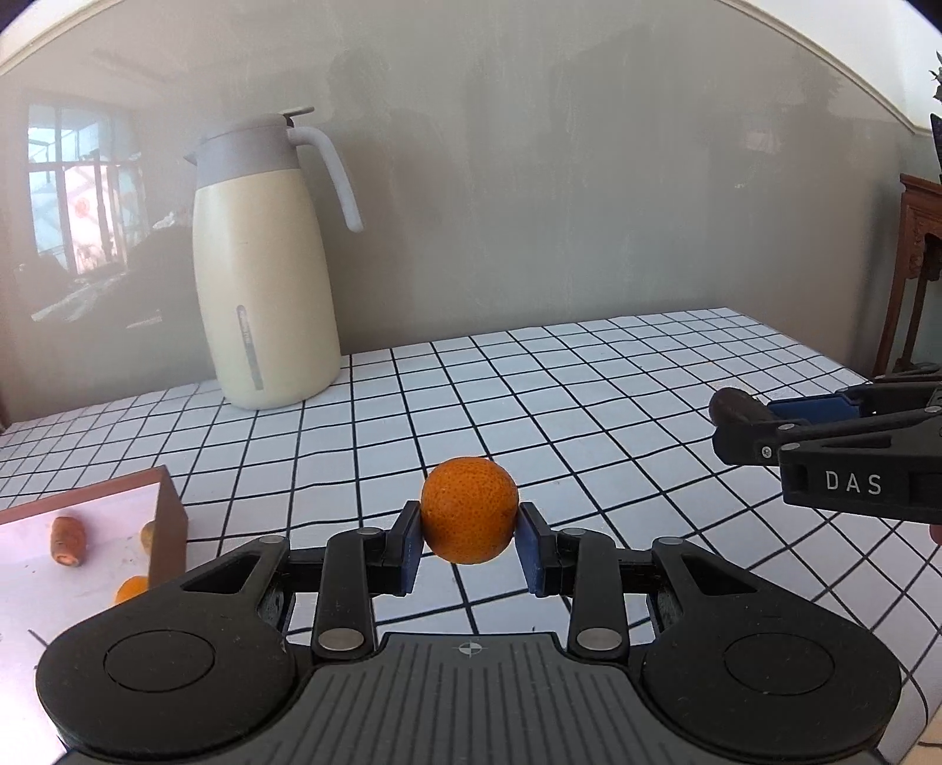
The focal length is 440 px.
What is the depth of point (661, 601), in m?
0.078
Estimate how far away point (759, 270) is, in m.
0.626
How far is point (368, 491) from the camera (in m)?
0.285
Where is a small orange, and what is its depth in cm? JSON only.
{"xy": [469, 503], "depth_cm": 13.6}
